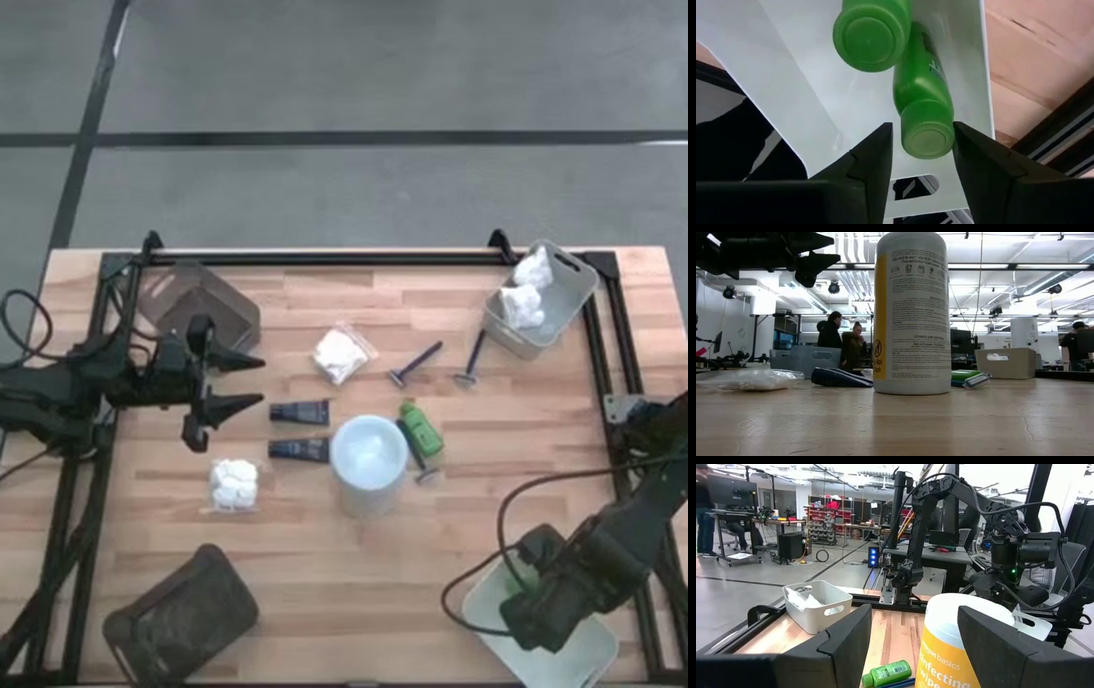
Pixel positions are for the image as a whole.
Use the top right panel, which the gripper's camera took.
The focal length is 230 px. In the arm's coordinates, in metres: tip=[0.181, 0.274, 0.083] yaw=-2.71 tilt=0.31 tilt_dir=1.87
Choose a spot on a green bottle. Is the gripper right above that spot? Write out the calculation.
Green bottle: pixel (920, 97)
Where the gripper would land: (927, 134)
Offset right in the picture ≈ -0.004 m
Offset up in the picture ≈ 0.022 m
Picture right, in the arm's axes = (cos(yaw), sin(yaw)) = (cos(-2.71), sin(-2.71)) = (-0.908, -0.418)
Picture up, in the arm's axes = (-sin(yaw), cos(yaw)) = (0.418, -0.908)
Move = offset right × picture right + offset up × picture up = -0.004 × (-0.908, -0.418) + 0.022 × (0.418, -0.908) = (0.013, -0.018) m
Target = tip + move = (0.181, 0.274) + (0.013, -0.018) = (0.194, 0.256) m
Length of the move = √(0.013² + (-0.018)²) = 0.022 m
Lined up (within 0.02 m)? 0.022 ≥ 0.02, so no
